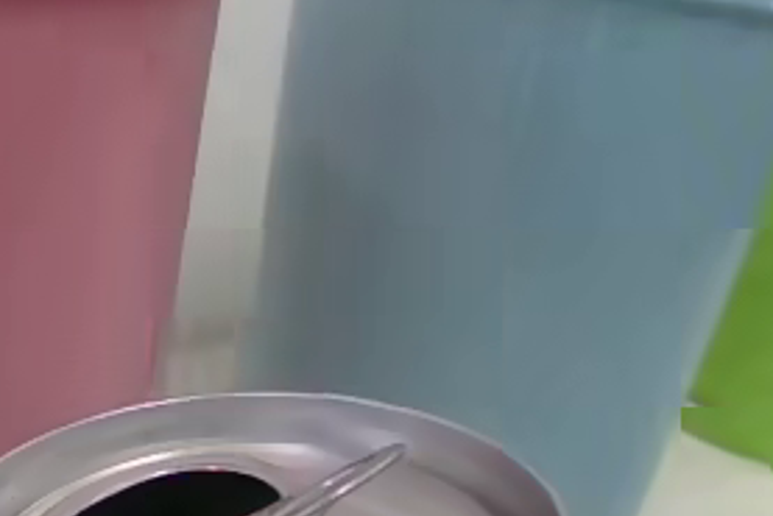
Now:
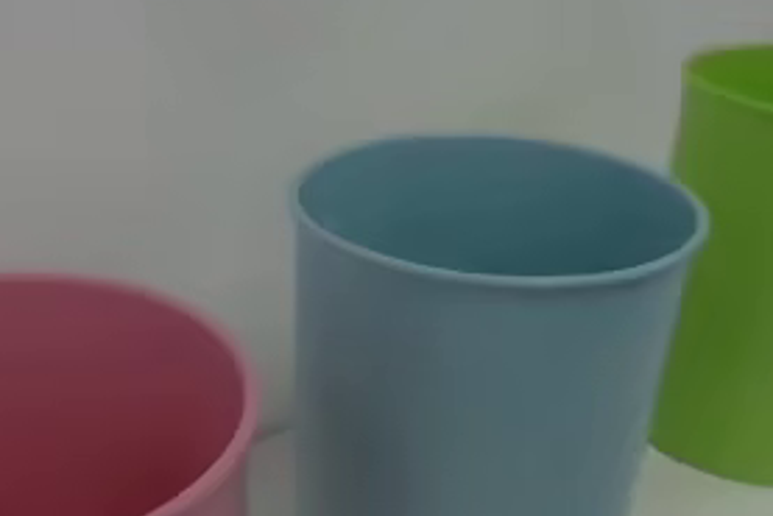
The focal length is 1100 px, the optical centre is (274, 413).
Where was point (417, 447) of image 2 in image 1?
[439, 226]
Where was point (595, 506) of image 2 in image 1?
[659, 363]
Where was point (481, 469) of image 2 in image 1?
[523, 270]
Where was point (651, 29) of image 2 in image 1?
out of view
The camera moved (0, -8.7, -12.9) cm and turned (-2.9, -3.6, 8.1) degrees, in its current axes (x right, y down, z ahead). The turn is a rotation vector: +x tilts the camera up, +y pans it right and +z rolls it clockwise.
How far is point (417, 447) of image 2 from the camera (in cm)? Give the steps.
Same point in image 1: (439, 226)
Lens distortion: small
Without the rotation = (439, 226) rotated by (2.9, 3.6, -8.1) degrees = (480, 139)
Shift in y = 139 − 447 = -308 px
Pixels from centre = 139 − 413 = -274 px
Depth = (focal length × move down − pixels from centre × move ahead) / shift = (1100 × (-8.7) − (-274) × (-12.9)) / (-308) = (-9570 − 3534.6) / (-308) = -13104.6 / (-308) = 42.5 cm
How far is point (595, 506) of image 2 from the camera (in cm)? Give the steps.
Same point in image 1: (659, 363)
Lens distortion: small
Without the rotation = (659, 363) rotated by (2.9, 3.6, -8.1) degrees = (725, 245)
Shift in y = 245 − 506 = -261 px
Pixels from centre = 245 − 413 = -168 px
Depth = (focal length × move down − pixels from centre × move ahead) / shift = (1100 × (-8.7) − (-168) × (-12.9)) / (-261) = (-9570 − 2167.2) / (-261) = -11737.2 / (-261) = 45.0 cm
